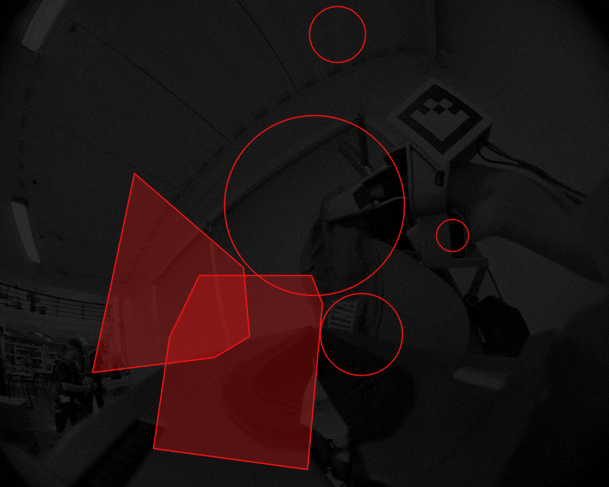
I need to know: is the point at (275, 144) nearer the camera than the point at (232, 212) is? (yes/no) yes
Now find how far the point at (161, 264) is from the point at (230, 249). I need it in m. ~1.34 meters
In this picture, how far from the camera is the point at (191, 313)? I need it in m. Its depth is about 1.33 meters.
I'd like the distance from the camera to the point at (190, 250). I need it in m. Its depth is about 1.60 meters.
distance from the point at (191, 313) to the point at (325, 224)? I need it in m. 1.77 meters or so.
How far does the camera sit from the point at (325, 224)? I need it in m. 0.20 meters from the camera.
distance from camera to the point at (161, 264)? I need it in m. About 1.70 meters from the camera.
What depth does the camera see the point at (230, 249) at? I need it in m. Around 1.29 meters.
